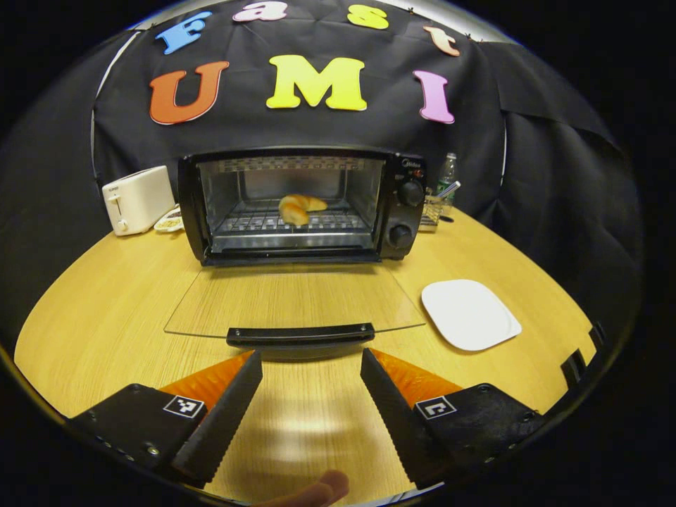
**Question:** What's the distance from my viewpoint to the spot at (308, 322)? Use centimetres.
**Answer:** 23.1cm

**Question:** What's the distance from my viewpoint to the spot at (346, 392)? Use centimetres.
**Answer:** 16.1cm

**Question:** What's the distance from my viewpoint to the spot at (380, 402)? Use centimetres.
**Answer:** 9.5cm

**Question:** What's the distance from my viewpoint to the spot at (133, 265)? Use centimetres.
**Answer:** 27.9cm

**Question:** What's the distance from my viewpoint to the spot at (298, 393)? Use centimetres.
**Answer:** 15.5cm

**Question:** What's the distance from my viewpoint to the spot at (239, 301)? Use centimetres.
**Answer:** 24.8cm

